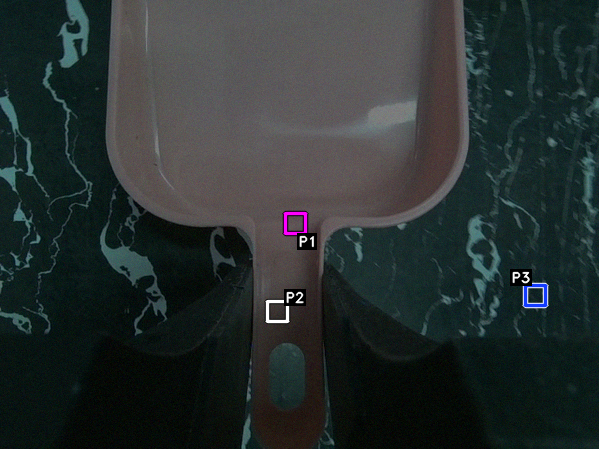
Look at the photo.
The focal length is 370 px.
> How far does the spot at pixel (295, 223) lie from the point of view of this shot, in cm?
13.7 centimeters
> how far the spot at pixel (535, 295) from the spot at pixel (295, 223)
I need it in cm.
21.0 centimeters
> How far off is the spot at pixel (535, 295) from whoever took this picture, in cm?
25.3 centimeters
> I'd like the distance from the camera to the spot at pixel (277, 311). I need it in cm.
13.1 centimeters
